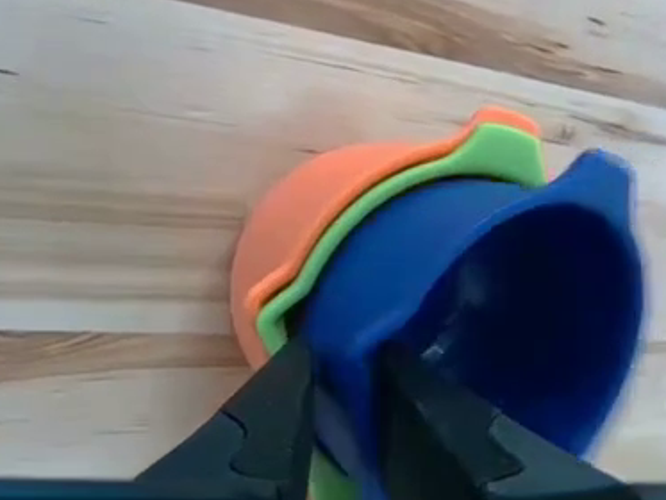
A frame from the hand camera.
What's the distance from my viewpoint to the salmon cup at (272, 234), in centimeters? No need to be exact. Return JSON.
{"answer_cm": 15}
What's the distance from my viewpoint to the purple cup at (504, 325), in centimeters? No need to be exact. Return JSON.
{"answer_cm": 16}
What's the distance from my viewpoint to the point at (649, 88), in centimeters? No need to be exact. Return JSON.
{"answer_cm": 21}
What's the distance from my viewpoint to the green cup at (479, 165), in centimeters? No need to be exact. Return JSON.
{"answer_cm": 13}
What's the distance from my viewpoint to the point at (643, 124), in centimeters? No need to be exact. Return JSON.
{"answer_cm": 21}
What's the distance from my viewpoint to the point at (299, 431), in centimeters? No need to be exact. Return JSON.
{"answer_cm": 7}
